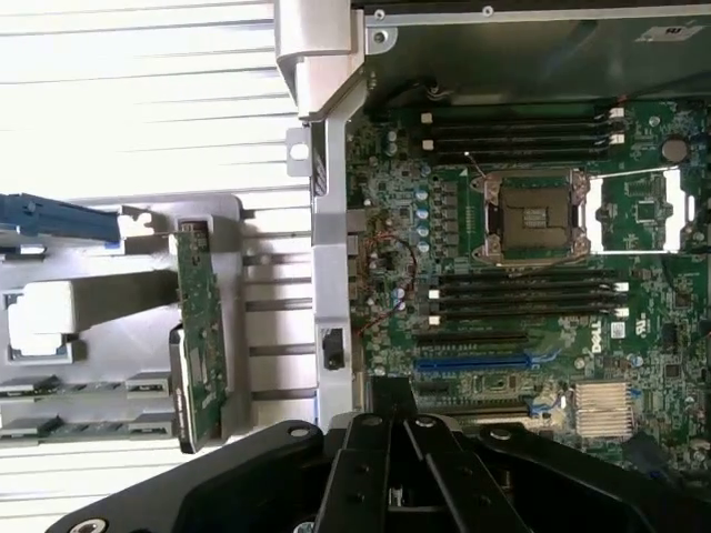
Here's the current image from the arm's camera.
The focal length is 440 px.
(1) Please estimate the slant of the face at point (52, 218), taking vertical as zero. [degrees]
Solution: 1°.
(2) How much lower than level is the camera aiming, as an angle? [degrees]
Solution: 89°.
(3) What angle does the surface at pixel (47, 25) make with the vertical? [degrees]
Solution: 90°.
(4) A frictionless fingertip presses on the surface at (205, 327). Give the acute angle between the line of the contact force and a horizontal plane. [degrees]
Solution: 3°.
